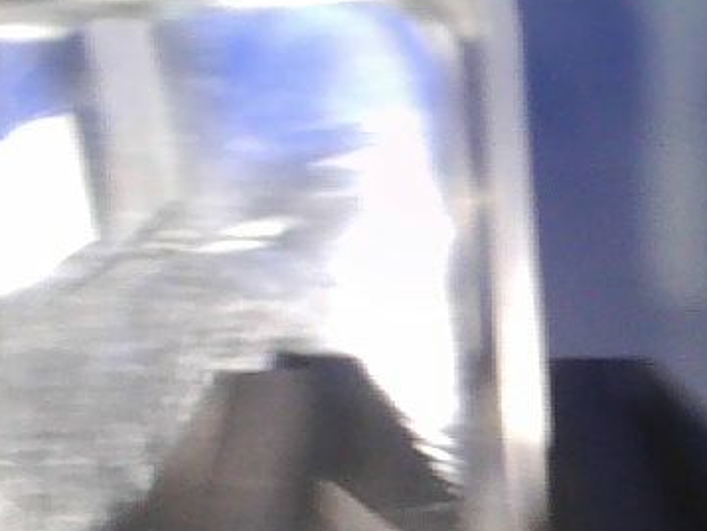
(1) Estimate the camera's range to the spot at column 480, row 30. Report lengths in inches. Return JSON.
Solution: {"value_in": 6.7}
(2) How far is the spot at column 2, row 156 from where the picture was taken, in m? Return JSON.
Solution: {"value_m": 0.183}
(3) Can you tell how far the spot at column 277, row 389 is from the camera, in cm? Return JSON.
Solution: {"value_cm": 9.9}
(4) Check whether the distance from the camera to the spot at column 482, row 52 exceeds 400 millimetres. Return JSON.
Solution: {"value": false}
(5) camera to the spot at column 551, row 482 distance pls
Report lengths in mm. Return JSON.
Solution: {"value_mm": 87}
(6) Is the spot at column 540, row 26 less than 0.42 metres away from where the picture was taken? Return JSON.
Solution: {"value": true}
